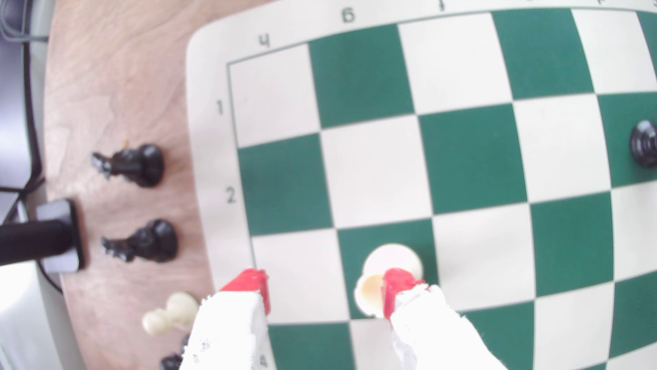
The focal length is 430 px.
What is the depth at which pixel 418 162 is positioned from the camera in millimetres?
152

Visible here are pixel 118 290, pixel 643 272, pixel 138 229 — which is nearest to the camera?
pixel 643 272

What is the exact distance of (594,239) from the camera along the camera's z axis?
0.137 m

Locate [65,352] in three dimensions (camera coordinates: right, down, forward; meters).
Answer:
(-0.225, 0.128, 0.239)

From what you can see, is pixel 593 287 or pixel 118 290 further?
pixel 118 290

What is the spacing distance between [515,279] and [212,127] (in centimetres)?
13.8

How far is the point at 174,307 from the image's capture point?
0.174m

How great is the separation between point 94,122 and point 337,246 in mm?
152

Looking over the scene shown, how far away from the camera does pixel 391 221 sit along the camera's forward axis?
15.6 centimetres

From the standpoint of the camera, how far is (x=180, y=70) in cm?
17.5

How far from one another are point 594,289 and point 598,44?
0.100m

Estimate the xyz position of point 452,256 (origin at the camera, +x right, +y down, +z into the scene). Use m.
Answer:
(0.040, 0.023, 0.151)

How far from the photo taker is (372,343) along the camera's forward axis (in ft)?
0.528

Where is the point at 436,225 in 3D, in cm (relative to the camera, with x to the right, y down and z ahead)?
(3.3, 1.2, 15.2)

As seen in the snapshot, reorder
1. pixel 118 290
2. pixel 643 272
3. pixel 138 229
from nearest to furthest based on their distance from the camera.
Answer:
1. pixel 643 272
2. pixel 138 229
3. pixel 118 290

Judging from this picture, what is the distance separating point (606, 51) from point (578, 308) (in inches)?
4.16

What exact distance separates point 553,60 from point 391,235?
0.308 ft

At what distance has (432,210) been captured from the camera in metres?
0.152

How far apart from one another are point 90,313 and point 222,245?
0.121m

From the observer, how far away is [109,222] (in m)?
0.193

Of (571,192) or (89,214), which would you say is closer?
(571,192)

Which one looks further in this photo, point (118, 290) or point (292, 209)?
point (118, 290)

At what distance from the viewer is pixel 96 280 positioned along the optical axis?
0.656 feet
